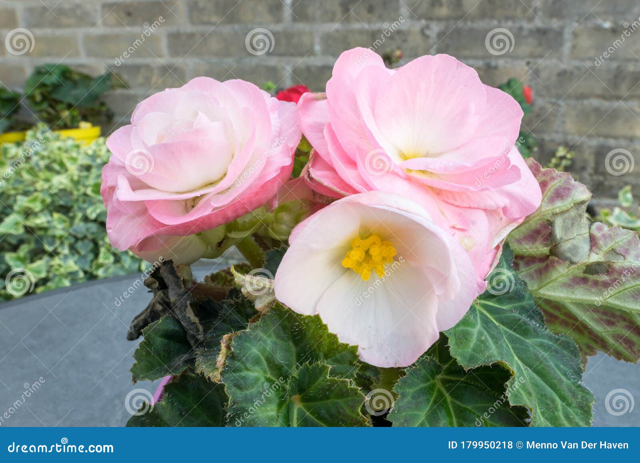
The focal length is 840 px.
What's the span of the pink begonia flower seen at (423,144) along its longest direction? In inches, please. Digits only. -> 4.0
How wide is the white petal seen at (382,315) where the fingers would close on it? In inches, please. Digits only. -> 1.9
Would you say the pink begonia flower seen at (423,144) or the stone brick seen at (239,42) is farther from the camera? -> stone brick
